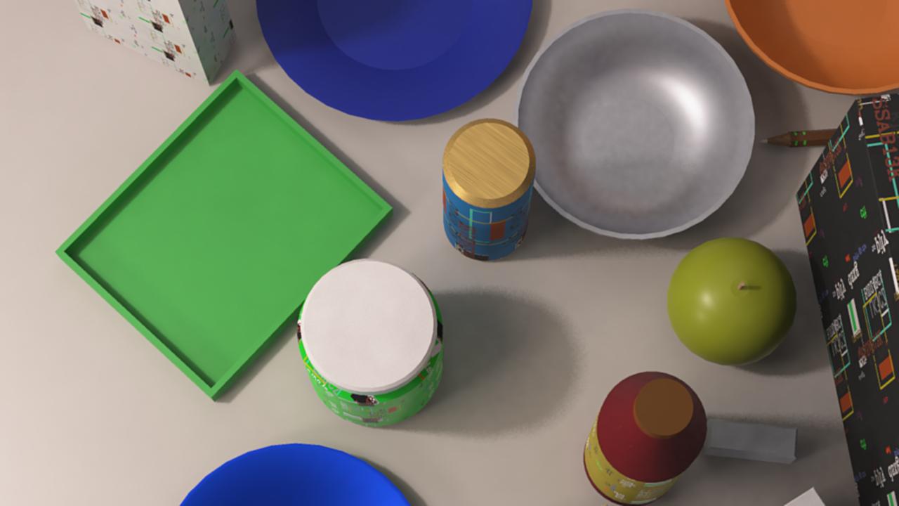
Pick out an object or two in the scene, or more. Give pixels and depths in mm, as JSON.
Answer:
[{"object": "bowl", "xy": [635, 124], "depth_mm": 1244}, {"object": "tray", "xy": [224, 234], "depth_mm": 1228}]

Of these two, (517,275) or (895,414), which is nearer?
(895,414)

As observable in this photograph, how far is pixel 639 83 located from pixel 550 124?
65 millimetres

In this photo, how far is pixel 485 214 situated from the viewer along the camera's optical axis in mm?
1114

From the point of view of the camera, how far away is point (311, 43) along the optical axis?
4.106 feet

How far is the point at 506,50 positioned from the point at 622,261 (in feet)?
0.504

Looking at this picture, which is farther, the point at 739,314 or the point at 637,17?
the point at 637,17

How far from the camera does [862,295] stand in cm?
110.4

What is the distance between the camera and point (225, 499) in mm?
1178

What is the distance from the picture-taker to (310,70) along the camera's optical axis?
124.3 cm

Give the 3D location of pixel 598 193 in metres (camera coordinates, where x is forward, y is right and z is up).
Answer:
(1.232, 0.094, 0.037)

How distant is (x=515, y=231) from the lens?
117.5 cm

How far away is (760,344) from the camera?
115.6 cm

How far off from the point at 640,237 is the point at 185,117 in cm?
30.2

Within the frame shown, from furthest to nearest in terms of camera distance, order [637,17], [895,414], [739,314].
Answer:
[637,17] > [739,314] > [895,414]

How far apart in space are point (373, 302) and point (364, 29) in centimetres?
23.1

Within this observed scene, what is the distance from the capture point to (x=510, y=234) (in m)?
1.173

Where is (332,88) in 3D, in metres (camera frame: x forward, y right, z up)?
(1.239, -0.074, 0.104)
